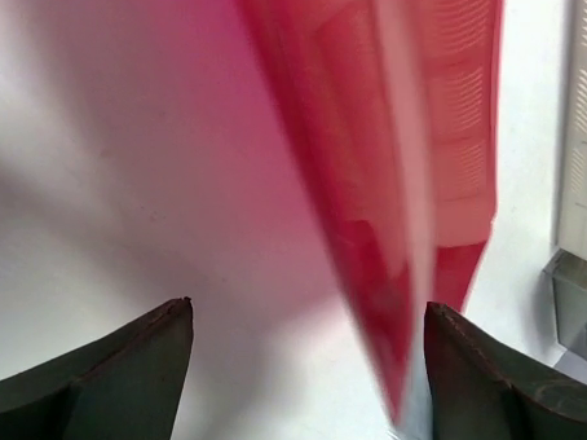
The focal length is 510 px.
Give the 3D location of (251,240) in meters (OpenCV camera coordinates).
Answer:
(-0.020, 0.010, 0.251)

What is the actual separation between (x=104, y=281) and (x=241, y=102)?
0.09m

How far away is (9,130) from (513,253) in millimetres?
432

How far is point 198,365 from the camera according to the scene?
26.5 centimetres

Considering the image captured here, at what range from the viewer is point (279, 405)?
0.33 meters

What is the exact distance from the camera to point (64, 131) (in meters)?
0.18

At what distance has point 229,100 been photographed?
0.690ft

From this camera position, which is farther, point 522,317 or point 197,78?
point 522,317

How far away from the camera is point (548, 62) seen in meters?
0.36

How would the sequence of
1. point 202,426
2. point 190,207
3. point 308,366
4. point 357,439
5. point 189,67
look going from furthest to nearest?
point 357,439 > point 308,366 > point 202,426 > point 190,207 > point 189,67

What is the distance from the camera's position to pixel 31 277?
0.625ft

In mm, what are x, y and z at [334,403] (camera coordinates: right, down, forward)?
(31, 140, 378)

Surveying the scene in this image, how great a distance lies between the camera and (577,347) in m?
0.68

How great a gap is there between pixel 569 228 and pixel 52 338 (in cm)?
48.5

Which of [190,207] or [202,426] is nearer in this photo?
[190,207]

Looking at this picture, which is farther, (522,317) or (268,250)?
(522,317)

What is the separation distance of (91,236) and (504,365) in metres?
0.16

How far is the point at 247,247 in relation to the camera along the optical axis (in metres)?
0.25

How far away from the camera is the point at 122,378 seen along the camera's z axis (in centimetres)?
10.1

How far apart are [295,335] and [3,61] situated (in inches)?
8.27

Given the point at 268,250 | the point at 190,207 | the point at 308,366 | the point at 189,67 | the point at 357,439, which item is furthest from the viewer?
the point at 357,439

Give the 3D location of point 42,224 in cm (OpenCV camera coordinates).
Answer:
(-8.9, 0.2, 18.5)

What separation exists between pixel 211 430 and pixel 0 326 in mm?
149
